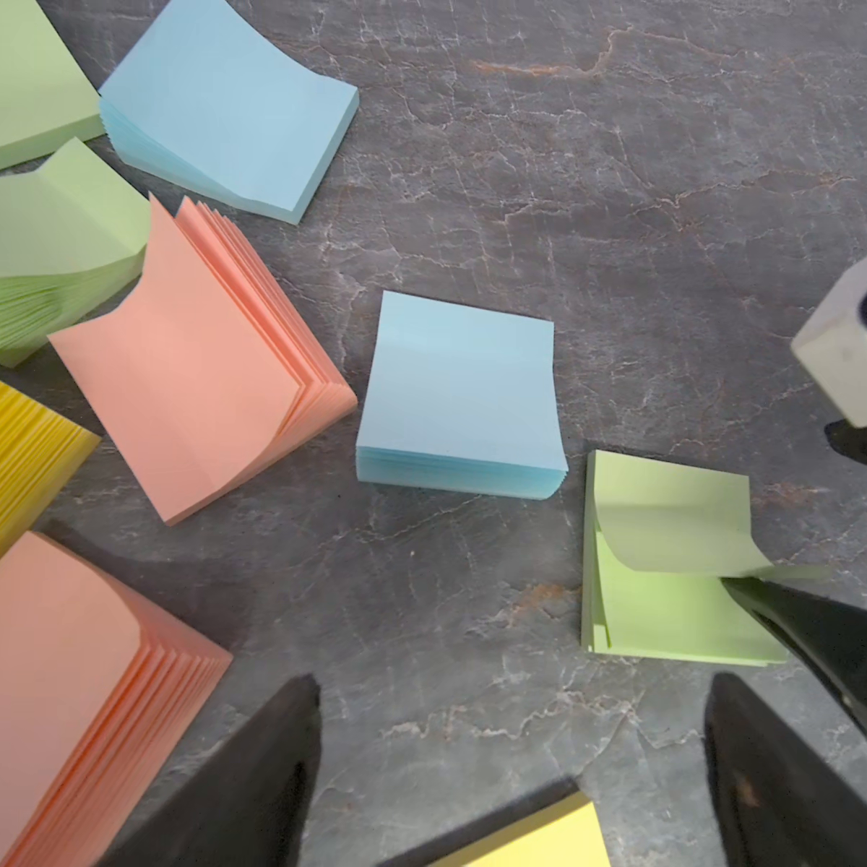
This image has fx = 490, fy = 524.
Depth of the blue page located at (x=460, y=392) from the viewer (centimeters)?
About 19.2 cm
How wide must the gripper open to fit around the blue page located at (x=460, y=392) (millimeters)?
About 75 mm
